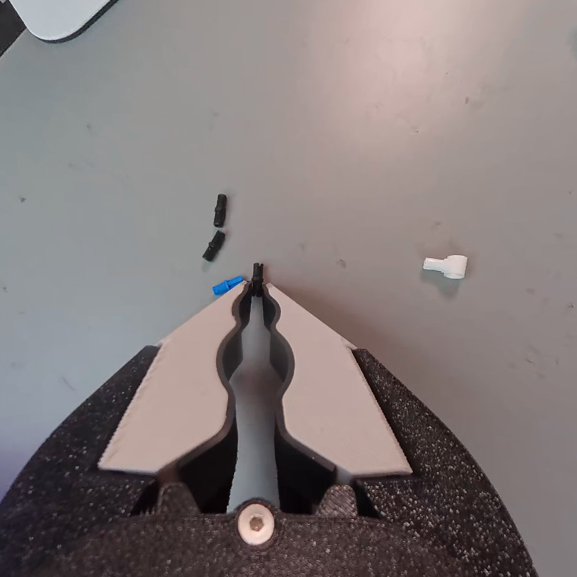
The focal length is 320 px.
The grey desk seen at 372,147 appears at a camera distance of 6.5 in.
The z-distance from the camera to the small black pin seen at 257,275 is 6.0 in.
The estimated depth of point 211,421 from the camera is 2.7 in.
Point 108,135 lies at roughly 7.4 in from the camera.
